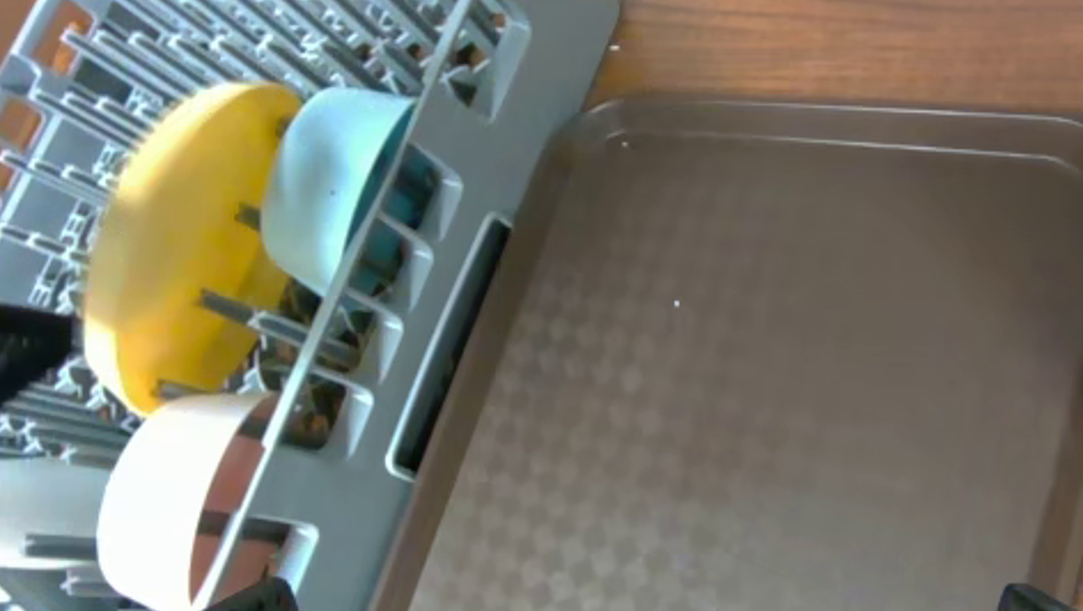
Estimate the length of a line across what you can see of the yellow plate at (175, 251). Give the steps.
Real size ≈ 13.8 cm
Opposite edges: (180, 382), (199, 93)
Size in the image = √((199 − 180)² + (382 − 93)²) = 290 px
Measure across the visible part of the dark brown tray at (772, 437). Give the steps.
Real size ≈ 30.1 cm
Opposite edges: (456, 387), (1080, 548)
Size in the image = √((1080 − 456)² + (548 − 387)²) = 644 px
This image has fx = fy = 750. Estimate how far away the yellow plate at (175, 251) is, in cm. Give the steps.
Depth = focal length × real size / size in the image = 750 × 13.8 / 290 = 35.7 cm
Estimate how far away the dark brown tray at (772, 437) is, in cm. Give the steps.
Depth = focal length × real size / size in the image = 750 × 30.1 / 644 = 35.1 cm
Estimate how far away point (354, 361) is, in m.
0.366
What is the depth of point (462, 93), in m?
0.383
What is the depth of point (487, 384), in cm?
40.7
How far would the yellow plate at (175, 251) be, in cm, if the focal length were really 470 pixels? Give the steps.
Depth = focal length × real size / size in the image = 470 × 13.8 / 290 = 22.4 cm
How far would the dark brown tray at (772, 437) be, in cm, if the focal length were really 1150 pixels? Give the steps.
Depth = focal length × real size / size in the image = 1150 × 30.1 / 644 = 53.8 cm
